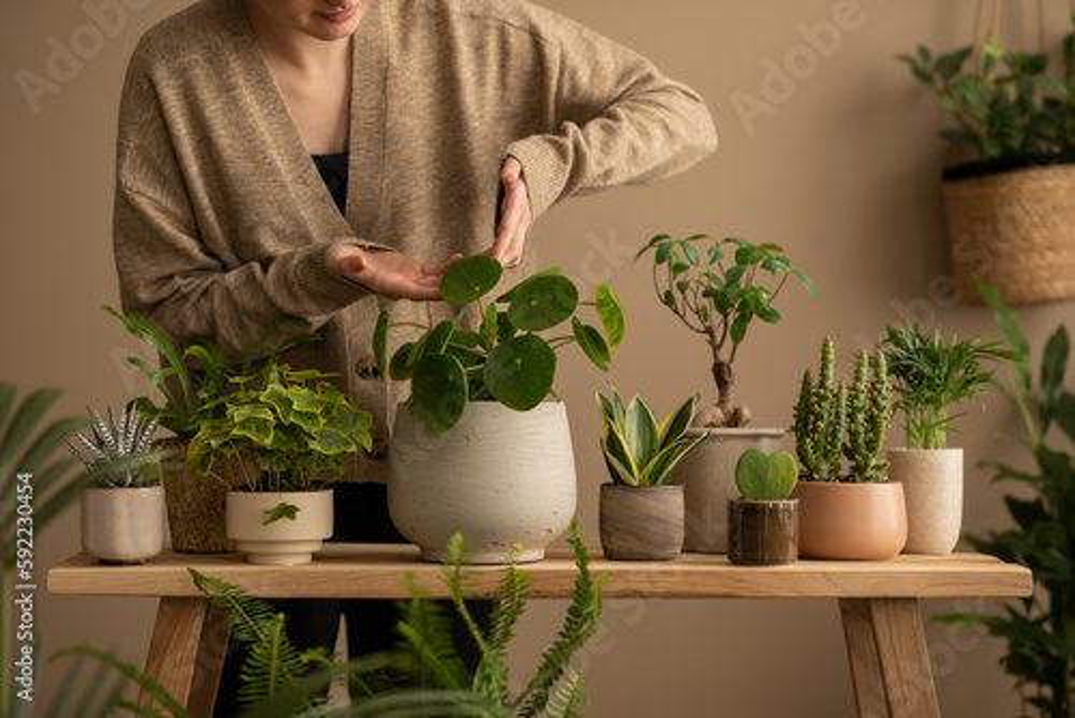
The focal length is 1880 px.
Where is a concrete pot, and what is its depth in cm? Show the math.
Pixel: (484, 482)
Edges: (390, 491), (572, 474)
Size in pixels = √((572 − 390)² + (491 − 474)²) = 183 px
Physical size ≈ 21.7 cm
Depth = focal length × physical size / size in pixels = 1880 × 21.7 / 183 = 222.9 cm
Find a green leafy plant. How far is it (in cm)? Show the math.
Pixel: (495, 342)
Edges: (381, 377), (618, 302)
Size in pixels = √((618 − 381)² + (377 − 302)²) = 249 px
Physical size ≈ 28.9 cm
Depth = focal length × physical size / size in pixels = 1880 × 28.9 / 249 = 218.2 cm
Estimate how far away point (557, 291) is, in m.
2.176
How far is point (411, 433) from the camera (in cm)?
223.4
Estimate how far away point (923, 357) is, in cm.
243.3
